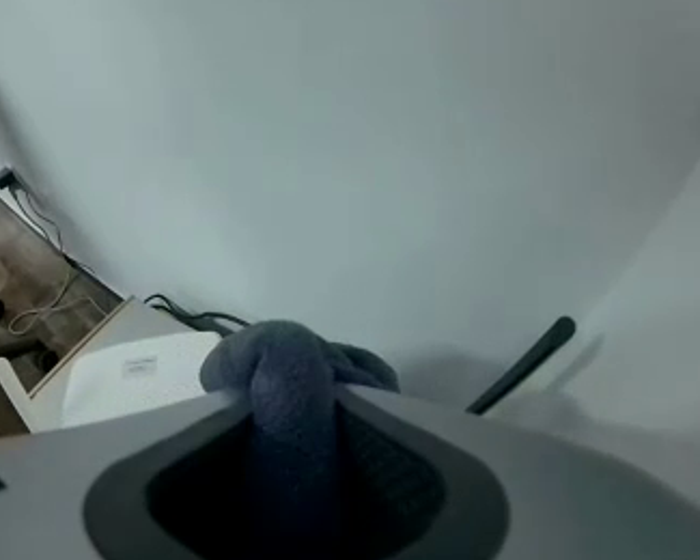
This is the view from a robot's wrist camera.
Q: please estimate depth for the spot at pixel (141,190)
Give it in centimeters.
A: roughly 32.0 cm
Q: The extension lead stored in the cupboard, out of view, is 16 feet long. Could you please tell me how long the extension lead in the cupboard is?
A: It is 16 feet long.
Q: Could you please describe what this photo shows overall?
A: A grey surface with a dark-rimmed opening fills the bottom of the photo, and a soft-looking, dark bluish-grey object hangs over the opening's edge. Behind it are a white device with a small label, a slim black rod and a large, plain pale wall. Some cables and a patch of brownish floor can be seen at the left.
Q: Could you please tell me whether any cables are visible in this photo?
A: Yes, there are some cables on the left side.
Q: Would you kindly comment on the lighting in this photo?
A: The lighting is rather dim, with a cool, greyish tint.
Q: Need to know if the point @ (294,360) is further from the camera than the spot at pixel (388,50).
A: nope
